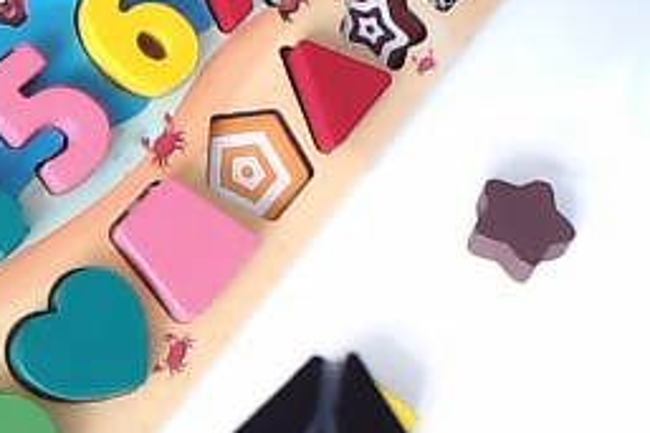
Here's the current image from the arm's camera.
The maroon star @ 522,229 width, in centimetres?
3.1 cm

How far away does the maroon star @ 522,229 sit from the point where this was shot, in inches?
14.2 in

